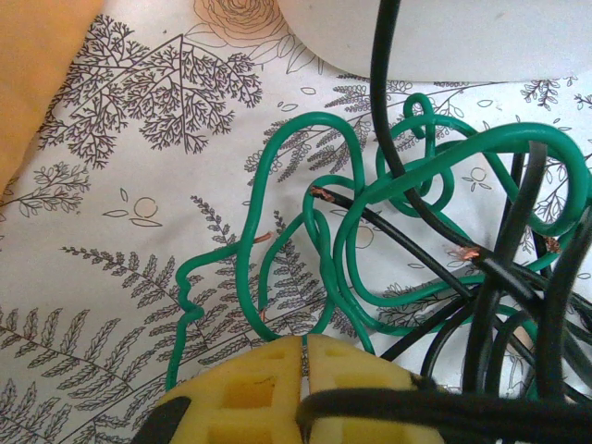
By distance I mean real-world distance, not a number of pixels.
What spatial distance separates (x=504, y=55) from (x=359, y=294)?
0.09 metres

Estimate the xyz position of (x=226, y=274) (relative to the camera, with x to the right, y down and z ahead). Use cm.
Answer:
(-2.4, 1.7, 11.7)

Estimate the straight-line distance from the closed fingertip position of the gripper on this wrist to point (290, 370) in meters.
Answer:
0.02

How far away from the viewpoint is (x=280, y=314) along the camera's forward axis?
0.381 ft

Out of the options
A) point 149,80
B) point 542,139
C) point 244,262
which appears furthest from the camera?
point 149,80

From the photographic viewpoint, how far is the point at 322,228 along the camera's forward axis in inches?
4.67

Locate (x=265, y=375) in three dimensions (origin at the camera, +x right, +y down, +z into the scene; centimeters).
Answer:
(-0.7, 3.1, 7.2)

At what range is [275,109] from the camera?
0.13 m

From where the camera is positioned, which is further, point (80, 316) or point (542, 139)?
point (80, 316)

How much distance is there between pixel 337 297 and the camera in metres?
0.11

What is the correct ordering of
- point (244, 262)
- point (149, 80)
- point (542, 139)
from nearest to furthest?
1. point (542, 139)
2. point (244, 262)
3. point (149, 80)

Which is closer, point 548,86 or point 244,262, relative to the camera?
point 244,262

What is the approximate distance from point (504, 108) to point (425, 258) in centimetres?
7.5

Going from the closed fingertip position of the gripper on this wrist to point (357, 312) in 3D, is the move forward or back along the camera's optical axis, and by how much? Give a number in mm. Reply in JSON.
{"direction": "forward", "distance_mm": 24}

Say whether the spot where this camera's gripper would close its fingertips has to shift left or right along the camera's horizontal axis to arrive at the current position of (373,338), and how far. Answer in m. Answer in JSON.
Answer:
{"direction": "right", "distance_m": 0.022}

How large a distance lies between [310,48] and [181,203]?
7.1 centimetres

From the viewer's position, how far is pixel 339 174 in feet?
0.42

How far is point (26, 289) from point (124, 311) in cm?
3.1

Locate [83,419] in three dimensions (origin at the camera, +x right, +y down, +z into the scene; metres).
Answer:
(-0.063, 0.057, 0.104)

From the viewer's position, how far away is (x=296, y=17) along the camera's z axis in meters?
0.12

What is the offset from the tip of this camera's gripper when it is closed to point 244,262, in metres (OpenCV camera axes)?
(-0.018, -0.023, 0.013)

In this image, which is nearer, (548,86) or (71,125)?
(71,125)

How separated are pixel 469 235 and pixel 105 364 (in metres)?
0.13

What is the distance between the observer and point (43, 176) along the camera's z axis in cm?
11.8

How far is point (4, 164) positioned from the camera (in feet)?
0.35

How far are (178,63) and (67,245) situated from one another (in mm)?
74

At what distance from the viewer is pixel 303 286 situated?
119 millimetres
